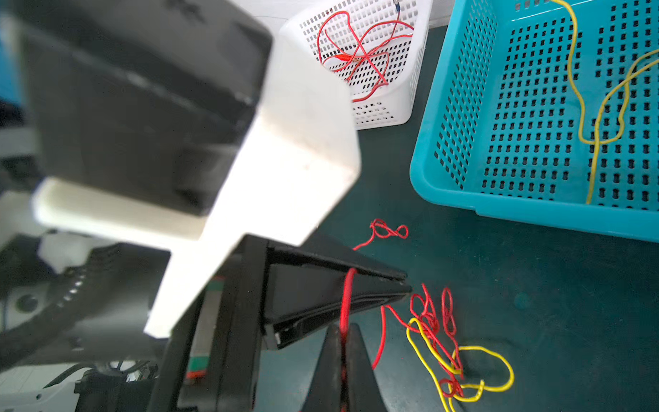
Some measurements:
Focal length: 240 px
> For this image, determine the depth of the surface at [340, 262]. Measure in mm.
119 mm
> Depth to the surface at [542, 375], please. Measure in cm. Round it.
20 cm
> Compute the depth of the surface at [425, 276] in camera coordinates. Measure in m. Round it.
0.28 m
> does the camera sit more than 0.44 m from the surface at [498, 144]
nope
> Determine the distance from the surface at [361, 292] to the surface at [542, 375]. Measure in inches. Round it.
8 in
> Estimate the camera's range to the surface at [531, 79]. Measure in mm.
287 mm
